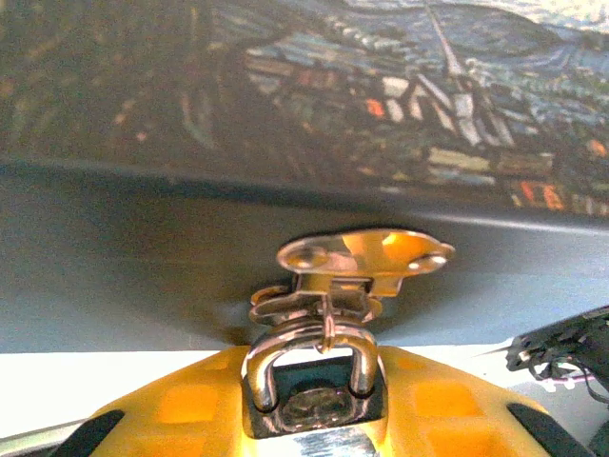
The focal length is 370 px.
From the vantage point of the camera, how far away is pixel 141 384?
0.980 ft

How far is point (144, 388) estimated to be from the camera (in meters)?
0.07

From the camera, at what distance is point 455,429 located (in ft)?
0.19

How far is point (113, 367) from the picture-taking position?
280mm

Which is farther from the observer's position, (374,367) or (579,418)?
(579,418)

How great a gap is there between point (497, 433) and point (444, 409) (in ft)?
0.04

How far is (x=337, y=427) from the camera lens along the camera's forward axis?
0.221 ft

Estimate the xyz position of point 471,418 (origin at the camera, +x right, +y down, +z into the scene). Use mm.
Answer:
(26, 31, 59)

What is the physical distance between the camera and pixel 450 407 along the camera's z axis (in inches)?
2.73

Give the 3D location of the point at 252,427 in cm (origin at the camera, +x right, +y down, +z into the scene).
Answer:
(-1.0, 3.7, 6.8)

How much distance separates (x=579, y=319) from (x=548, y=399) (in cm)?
19.6

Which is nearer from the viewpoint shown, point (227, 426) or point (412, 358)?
point (227, 426)

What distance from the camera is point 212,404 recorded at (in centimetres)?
6.9

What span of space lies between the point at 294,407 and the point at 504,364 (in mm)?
444

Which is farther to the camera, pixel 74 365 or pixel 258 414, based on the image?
pixel 74 365

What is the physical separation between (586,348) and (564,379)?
0.323 feet

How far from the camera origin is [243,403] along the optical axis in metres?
0.07
